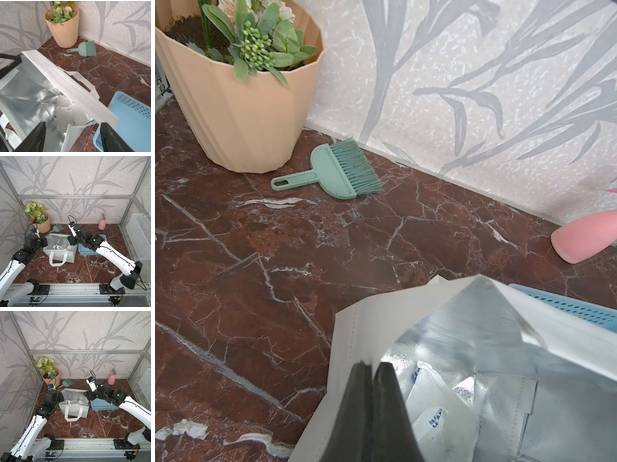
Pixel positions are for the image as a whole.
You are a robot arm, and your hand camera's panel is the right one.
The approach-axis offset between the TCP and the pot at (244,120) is 28.0 centimetres.
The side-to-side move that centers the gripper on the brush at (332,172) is 7.4 centimetres to the left.
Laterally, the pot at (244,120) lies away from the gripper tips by 15.8 centimetres to the left.
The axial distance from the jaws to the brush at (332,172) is 41.0 centimetres.
